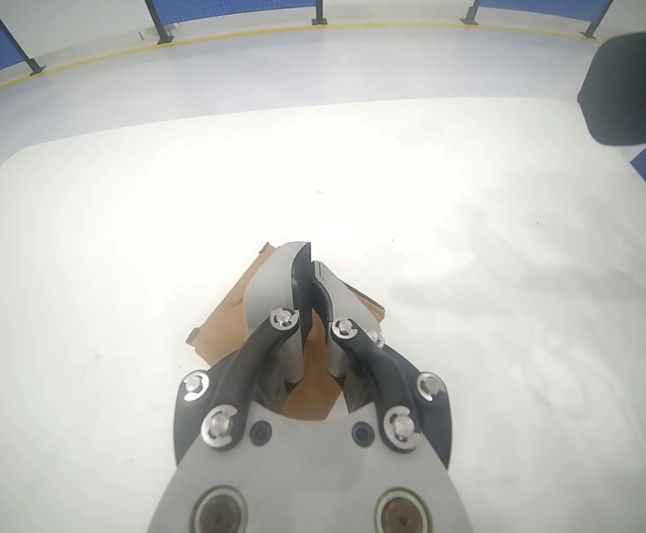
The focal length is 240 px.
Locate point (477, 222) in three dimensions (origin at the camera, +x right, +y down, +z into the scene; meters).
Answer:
(0.184, -0.050, 0.266)

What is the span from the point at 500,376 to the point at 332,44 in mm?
2661

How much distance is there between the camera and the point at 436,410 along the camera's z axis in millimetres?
66

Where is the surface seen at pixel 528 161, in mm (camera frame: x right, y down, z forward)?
(293, -144, 311)

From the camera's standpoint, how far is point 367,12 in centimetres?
212.3

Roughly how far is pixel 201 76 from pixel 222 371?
96.17 inches

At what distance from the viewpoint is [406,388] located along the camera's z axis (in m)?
0.067

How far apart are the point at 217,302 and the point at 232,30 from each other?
3.046 m

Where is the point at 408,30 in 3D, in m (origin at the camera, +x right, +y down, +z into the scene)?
(0.873, -2.190, 2.082)

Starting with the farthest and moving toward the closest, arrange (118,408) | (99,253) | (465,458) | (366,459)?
(99,253)
(118,408)
(465,458)
(366,459)

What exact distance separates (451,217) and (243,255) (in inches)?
9.30

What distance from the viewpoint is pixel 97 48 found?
2.090 m

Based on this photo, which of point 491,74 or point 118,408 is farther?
point 491,74

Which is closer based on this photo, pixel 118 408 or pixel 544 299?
pixel 118 408

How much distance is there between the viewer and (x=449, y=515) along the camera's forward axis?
45 millimetres

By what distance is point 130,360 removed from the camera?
0.208 metres

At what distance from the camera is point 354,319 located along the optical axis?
0.093m

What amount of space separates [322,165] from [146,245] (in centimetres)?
23.2

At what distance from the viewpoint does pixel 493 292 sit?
0.749 ft

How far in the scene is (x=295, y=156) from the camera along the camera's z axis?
0.323 meters

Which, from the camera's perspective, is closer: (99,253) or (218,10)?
(99,253)

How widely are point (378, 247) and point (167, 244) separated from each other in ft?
0.757

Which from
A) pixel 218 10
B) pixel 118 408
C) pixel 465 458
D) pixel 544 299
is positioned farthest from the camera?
pixel 218 10
